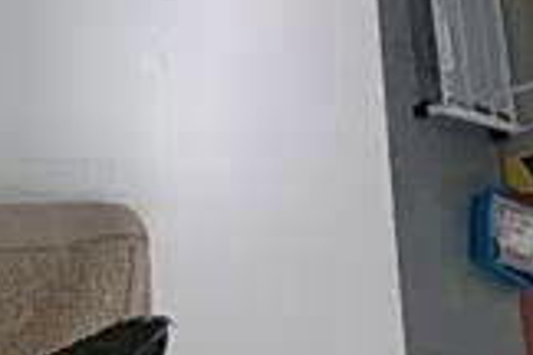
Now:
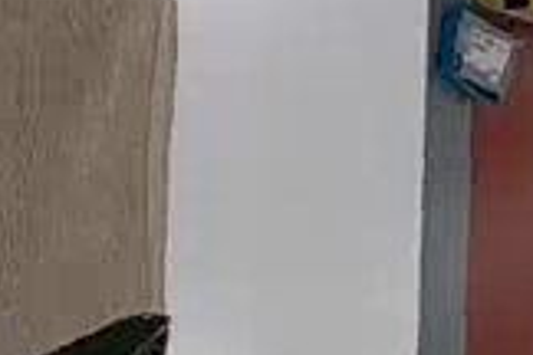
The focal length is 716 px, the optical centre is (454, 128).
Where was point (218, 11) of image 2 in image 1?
[64, 171]
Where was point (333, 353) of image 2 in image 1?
out of view
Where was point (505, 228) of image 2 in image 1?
out of view
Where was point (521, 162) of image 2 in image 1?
out of view
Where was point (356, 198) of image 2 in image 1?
out of view
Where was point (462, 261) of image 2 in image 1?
out of view
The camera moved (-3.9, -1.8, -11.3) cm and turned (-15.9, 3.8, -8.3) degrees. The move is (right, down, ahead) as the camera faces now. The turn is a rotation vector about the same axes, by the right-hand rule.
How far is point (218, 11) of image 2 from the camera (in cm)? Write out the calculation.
Match in image 1: (64, 171)
Lens distortion: small
Without the rotation = (64, 171) rotated by (15.9, -3.8, 8.3) degrees = (-2, -98)
Disparity in x = -2 − 218 = -220 px
Pixels from centre = -2 − 454 = -456 px
Depth = (focal length × move right − pixels from centre × move ahead) ÷ disparity = (716 × (-3.9) − (-456) × (-11.3)) ÷ (-220) = (-2792.4 − 5152.8) ÷ (-220) = -7945.2 ÷ (-220) = 36.1 cm
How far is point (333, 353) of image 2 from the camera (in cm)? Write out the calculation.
Match in image 1: out of view, so can't triangulate
Depth by eye ≈ 44.3 cm
